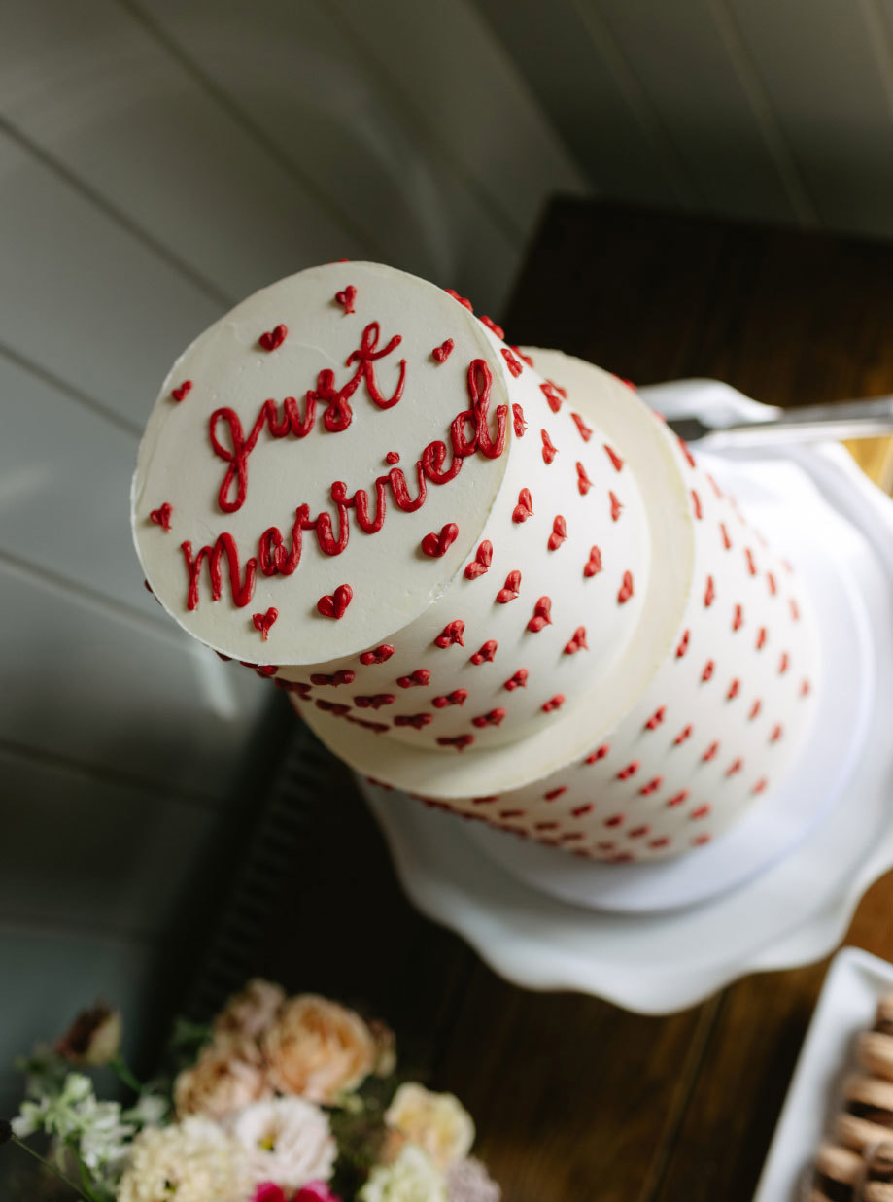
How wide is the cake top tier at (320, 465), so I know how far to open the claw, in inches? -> Close to 5.6 inches.
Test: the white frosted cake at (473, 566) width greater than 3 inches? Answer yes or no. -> Yes
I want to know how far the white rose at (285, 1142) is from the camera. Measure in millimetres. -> Close to 803 millimetres.
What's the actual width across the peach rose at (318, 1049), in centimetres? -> Best guess: 6.0 centimetres.
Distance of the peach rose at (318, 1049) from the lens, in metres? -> Maybe 0.854 metres.
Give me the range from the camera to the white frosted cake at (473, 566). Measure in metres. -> Depth: 0.657 metres.
